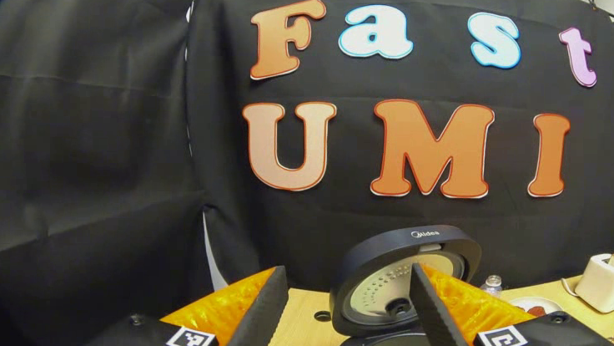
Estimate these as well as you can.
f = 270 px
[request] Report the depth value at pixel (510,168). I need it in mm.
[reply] 636 mm.
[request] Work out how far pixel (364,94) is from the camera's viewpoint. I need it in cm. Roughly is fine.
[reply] 74 cm.
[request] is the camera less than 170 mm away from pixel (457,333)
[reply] Yes.
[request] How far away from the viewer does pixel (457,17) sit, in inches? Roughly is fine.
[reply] 24 in.
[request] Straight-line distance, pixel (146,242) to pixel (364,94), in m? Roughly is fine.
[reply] 0.82 m.
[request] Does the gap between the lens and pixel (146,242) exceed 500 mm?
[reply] Yes.
